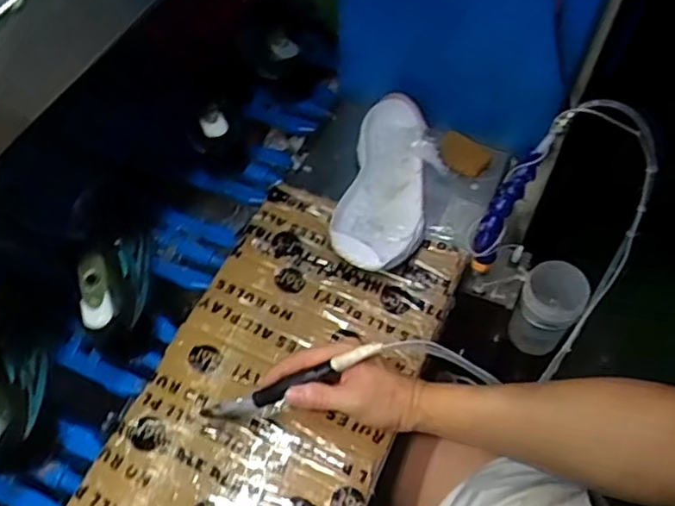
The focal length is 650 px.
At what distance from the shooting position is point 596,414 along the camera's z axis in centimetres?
50.4

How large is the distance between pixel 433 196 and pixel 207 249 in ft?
0.914

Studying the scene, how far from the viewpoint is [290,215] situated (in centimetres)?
75.4

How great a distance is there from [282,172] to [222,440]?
1.197 feet

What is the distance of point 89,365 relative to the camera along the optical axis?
27.36 inches

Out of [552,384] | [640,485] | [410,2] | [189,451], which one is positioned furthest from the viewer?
[410,2]

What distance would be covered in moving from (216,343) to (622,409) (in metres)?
0.379

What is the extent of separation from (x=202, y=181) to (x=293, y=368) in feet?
1.169

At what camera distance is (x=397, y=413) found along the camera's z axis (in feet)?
1.861

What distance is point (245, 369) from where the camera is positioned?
648 mm

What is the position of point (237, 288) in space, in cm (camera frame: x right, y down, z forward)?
(-10.8, 3.8, 69.6)

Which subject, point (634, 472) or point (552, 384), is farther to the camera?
point (552, 384)

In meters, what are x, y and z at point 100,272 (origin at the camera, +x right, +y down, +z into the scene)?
(-0.238, 0.020, 0.647)

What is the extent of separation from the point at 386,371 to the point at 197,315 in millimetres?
218

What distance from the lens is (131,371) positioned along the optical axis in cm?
69.9

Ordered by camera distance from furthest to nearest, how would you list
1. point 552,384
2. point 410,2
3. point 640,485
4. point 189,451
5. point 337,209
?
point 410,2
point 337,209
point 189,451
point 552,384
point 640,485

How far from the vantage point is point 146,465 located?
1.943ft

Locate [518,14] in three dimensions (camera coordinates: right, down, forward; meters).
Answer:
(0.273, -0.360, 0.974)

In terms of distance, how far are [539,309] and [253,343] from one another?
1.108 ft

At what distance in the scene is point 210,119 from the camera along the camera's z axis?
2.512 ft

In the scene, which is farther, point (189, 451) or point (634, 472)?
point (189, 451)

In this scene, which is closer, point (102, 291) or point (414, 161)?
point (102, 291)

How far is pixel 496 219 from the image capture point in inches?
26.93
